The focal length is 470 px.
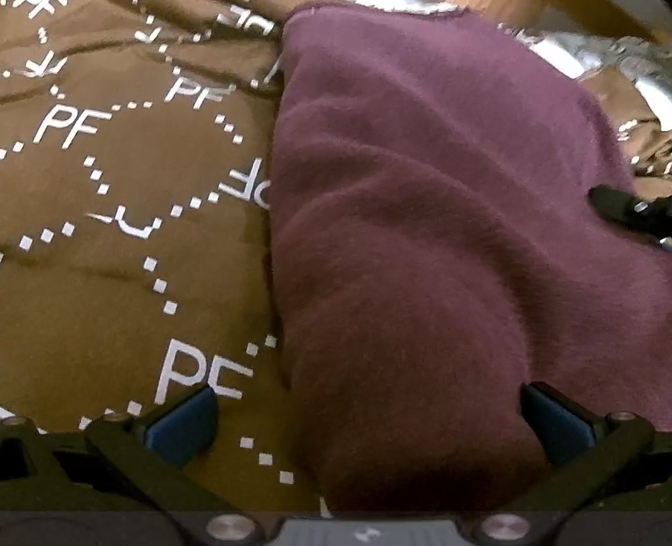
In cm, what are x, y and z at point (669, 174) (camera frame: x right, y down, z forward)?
(25.7, -7.8, 29.0)

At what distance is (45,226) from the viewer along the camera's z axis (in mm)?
156

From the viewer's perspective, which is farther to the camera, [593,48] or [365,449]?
[593,48]

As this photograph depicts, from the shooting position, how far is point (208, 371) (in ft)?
0.511

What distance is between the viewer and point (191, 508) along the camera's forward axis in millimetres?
64

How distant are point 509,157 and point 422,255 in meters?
0.081

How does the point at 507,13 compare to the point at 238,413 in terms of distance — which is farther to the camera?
the point at 507,13

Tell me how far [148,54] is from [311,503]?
251 mm

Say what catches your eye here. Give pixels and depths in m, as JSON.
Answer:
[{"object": "folded maroon sweater", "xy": [459, 243], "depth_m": 0.154}, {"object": "brown duvet", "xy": [48, 218], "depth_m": 0.158}]

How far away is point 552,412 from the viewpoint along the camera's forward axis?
11.1 cm

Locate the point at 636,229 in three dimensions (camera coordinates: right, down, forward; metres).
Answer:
(0.148, -0.022, 0.197)

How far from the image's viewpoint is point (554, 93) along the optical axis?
23.0 centimetres

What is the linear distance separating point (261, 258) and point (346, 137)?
0.061 meters

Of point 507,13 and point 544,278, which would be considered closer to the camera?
point 544,278

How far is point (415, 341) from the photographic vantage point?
0.425ft

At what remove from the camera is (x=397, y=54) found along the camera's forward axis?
21.1 centimetres

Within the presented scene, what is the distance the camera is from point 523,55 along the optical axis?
0.239m

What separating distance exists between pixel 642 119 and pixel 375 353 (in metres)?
0.367
